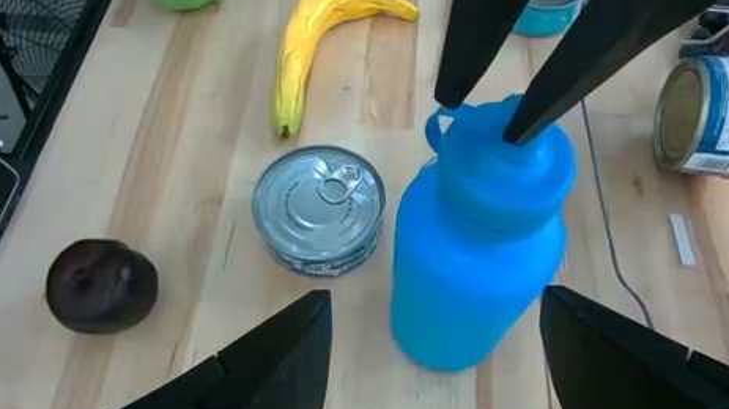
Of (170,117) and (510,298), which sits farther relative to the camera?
(170,117)

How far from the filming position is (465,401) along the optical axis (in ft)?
0.976

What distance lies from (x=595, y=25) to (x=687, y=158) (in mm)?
278

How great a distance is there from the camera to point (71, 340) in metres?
0.320

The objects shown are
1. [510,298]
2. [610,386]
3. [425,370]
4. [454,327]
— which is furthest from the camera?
[425,370]

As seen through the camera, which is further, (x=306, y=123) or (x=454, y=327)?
(x=306, y=123)

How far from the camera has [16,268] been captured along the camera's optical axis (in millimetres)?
344

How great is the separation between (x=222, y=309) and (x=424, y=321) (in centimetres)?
14.8

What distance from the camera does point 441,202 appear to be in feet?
0.597

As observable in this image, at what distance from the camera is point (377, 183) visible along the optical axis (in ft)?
1.116

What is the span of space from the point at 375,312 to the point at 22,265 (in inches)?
9.13

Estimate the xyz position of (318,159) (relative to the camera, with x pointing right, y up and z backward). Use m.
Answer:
(-0.030, 0.030, -0.351)

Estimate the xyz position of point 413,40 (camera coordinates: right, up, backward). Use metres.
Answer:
(0.043, 0.143, -0.452)

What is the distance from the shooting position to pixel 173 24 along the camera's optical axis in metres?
0.462

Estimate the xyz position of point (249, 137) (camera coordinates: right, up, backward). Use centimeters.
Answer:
(-8.6, 5.0, -39.9)

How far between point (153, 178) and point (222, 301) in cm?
11.1

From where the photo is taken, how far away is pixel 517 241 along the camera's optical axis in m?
0.178

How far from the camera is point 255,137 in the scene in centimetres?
39.9

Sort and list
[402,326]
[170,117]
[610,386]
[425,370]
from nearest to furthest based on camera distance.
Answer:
[610,386] → [402,326] → [425,370] → [170,117]

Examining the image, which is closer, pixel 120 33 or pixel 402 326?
pixel 402 326

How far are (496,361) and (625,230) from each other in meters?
0.139

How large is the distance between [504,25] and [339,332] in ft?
0.753

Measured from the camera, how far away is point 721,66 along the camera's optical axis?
1.056ft
